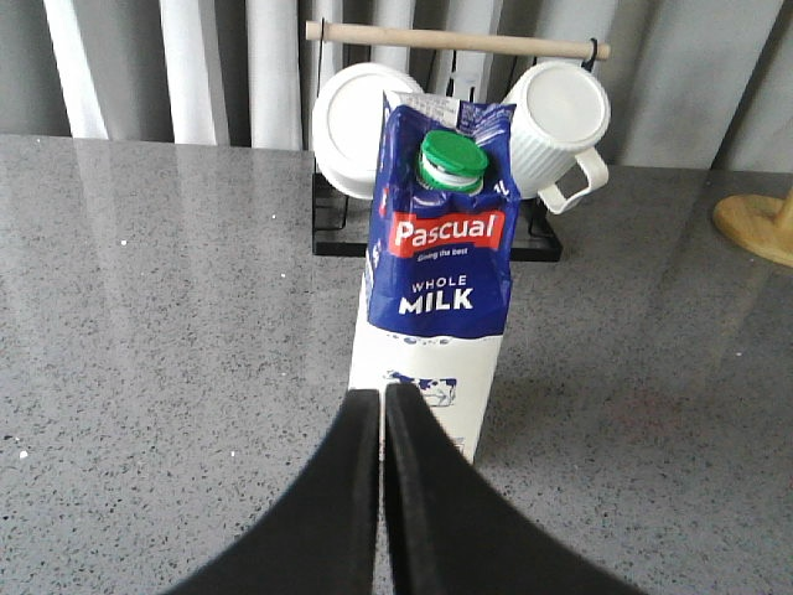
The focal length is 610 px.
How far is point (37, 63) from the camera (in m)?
0.633
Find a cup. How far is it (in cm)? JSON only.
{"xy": [563, 112], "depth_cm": 45.1}
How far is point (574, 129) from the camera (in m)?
0.448
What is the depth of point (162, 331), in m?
0.427
